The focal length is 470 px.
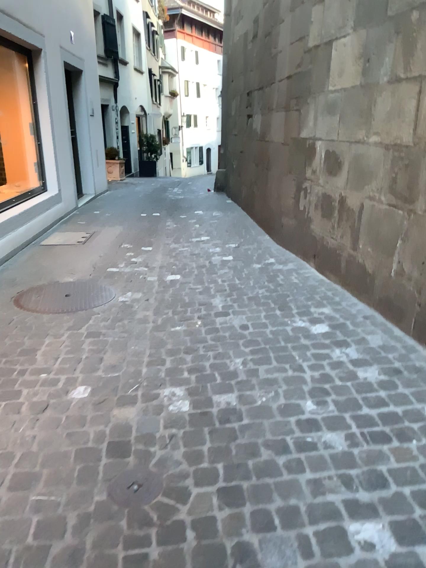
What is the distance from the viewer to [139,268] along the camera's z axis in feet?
13.5

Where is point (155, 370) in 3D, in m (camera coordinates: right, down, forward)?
(-0.29, 0.48, 2.41)

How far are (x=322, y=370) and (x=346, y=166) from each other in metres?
1.65

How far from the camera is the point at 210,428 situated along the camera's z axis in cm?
192

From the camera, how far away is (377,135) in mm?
2891

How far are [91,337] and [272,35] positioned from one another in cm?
386

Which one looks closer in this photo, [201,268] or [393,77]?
[393,77]

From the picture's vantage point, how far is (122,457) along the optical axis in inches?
70.2

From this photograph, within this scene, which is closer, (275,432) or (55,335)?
(275,432)

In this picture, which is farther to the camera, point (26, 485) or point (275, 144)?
point (275, 144)

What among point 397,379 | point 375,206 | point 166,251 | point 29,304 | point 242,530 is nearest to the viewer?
point 242,530

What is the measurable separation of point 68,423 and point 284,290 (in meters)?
1.90

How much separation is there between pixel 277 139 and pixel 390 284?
246cm

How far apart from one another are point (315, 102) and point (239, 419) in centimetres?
279

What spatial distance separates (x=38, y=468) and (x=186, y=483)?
1.85 ft

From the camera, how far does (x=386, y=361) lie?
2.35 m

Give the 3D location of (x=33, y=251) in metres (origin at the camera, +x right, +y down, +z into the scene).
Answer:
(-1.78, -0.27, 4.69)

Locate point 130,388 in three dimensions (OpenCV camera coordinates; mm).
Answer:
(-388, 529, 2252)

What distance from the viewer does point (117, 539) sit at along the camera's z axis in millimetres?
1424

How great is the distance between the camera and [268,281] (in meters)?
3.64

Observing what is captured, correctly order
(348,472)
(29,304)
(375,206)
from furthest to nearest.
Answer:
(29,304) > (375,206) > (348,472)

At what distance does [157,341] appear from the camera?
2736 mm

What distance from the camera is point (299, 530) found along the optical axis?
142cm
